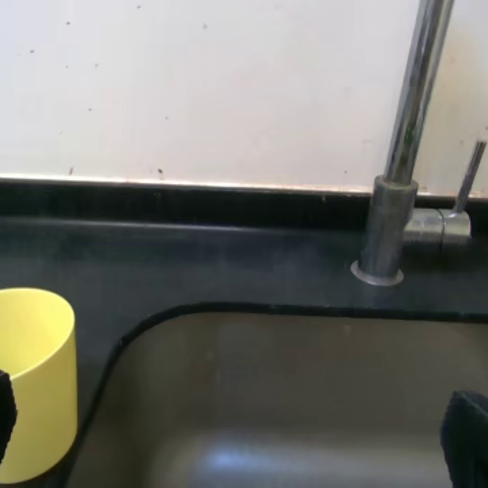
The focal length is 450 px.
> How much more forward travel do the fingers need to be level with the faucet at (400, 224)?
Around 27.7 cm to go.
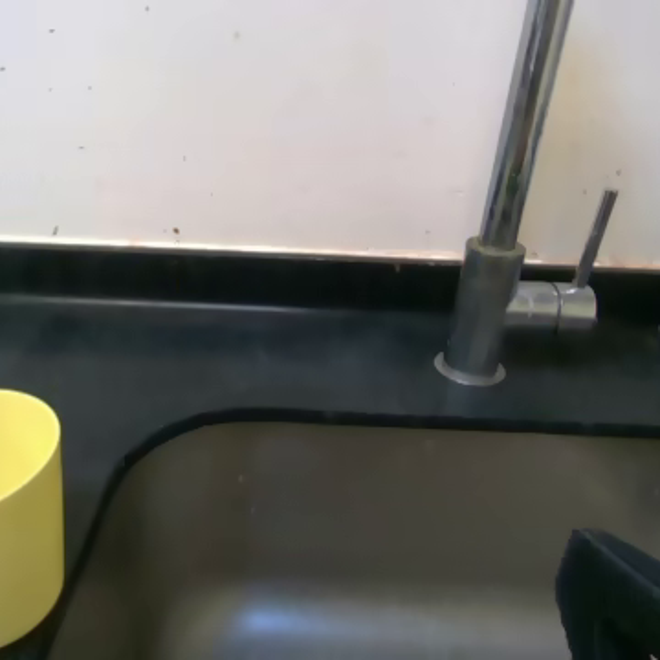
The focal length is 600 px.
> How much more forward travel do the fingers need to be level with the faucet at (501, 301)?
Around 27.7 cm to go.
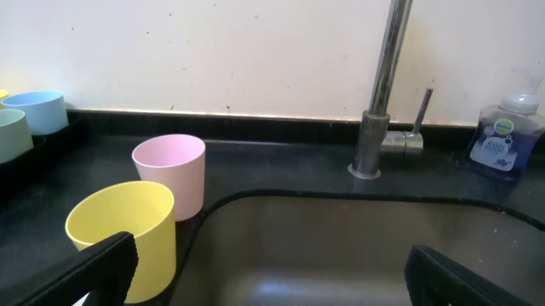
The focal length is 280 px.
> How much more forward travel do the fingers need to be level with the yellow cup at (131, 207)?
Around 13.2 cm to go.
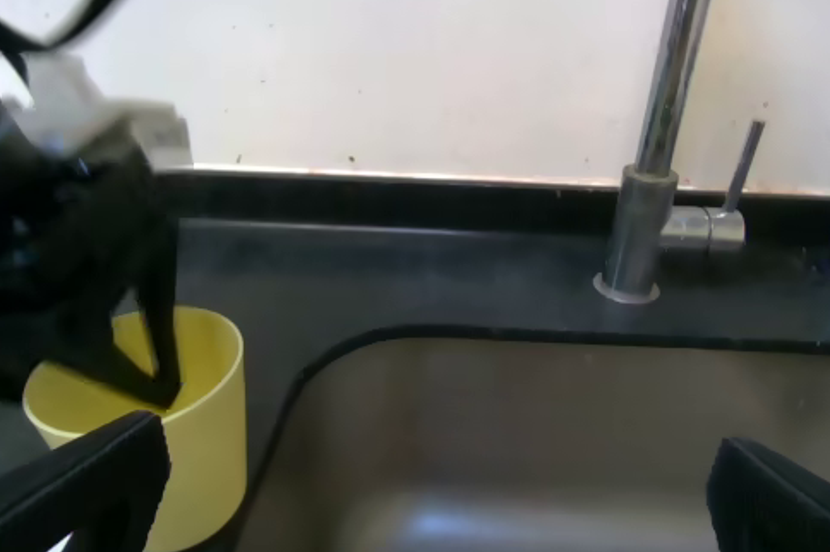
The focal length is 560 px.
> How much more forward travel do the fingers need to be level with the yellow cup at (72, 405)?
Around 9.3 cm to go.
